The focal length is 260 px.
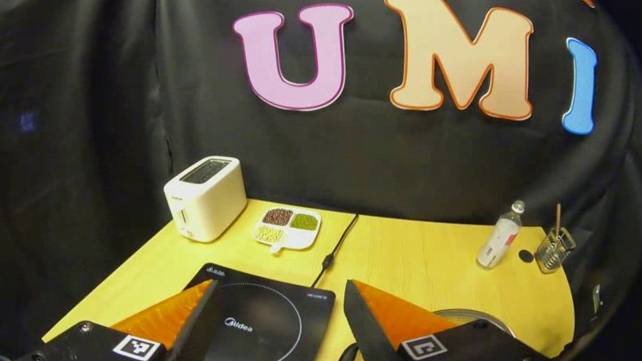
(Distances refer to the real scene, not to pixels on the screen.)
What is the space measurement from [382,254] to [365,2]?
2.013 ft

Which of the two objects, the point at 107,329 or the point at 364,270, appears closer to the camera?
the point at 107,329

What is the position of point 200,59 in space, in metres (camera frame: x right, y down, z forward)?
(-0.316, -0.379, 0.558)

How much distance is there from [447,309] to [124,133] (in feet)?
2.996

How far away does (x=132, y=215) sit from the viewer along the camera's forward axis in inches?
24.48

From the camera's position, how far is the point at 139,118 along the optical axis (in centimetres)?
59.4

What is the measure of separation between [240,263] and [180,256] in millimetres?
144

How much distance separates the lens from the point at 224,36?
515mm

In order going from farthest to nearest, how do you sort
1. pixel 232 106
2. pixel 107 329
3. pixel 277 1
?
pixel 232 106 → pixel 277 1 → pixel 107 329

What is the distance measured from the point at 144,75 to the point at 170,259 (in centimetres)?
60.9

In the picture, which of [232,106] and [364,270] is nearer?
[364,270]

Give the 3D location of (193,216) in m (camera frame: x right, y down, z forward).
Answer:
(-0.269, 0.090, 0.484)

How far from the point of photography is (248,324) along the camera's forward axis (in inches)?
13.03

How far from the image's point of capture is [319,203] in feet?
2.264

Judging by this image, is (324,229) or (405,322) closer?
(405,322)

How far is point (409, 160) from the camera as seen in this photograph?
0.567 meters

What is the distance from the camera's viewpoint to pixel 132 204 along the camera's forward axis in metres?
0.617

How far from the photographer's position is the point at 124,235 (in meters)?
0.590

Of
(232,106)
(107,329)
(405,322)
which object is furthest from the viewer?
(232,106)

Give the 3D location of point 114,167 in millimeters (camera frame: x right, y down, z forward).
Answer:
(-577, -39, 541)

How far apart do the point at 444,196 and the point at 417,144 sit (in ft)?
0.576

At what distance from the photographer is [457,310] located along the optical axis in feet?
1.120

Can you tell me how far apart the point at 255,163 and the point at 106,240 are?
0.532 metres
